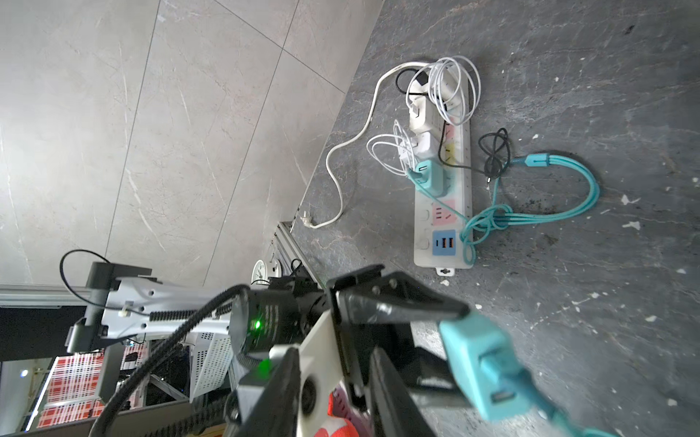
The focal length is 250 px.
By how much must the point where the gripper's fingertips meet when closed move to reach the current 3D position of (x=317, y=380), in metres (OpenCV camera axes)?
(-0.010, 0.047, 0.062)

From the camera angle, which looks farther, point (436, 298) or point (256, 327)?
point (256, 327)

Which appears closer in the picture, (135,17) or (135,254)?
(135,17)

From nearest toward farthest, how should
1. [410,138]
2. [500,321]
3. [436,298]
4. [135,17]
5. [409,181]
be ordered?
[436,298]
[500,321]
[410,138]
[409,181]
[135,17]

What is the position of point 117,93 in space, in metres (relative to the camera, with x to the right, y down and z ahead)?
(-0.461, -0.250, 0.521)

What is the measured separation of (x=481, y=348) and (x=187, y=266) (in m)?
0.84

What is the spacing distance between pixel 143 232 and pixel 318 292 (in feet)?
2.04

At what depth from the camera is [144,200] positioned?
0.63 metres

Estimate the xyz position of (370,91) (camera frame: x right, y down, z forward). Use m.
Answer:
(0.088, -0.290, 0.597)

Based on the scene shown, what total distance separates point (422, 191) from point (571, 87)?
0.669 feet

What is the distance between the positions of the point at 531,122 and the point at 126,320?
0.56m

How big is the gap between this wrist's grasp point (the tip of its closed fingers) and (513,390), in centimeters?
9.8

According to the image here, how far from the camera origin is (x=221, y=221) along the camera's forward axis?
75.2 cm

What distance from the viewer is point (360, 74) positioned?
642 millimetres

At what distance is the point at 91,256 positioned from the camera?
628 millimetres

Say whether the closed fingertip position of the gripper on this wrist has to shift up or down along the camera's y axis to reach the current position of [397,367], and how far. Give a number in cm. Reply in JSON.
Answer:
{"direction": "down", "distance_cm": 6.2}

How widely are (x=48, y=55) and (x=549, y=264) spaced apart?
34.04 inches

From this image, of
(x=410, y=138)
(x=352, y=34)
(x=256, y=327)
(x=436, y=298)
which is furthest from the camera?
(x=352, y=34)

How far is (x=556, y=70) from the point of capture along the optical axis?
0.31 metres

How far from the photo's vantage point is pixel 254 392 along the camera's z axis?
0.13 metres

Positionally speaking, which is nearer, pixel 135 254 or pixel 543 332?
pixel 543 332

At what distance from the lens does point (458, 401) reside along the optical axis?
14.9 cm

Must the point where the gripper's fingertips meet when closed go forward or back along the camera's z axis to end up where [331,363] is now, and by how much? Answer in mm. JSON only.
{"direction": "forward", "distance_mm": 94}

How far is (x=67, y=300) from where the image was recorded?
63.1cm

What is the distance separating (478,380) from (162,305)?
33.8 cm

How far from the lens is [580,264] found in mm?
261

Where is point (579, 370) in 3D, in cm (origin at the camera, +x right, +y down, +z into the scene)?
(24.8, 14.4, 24.7)
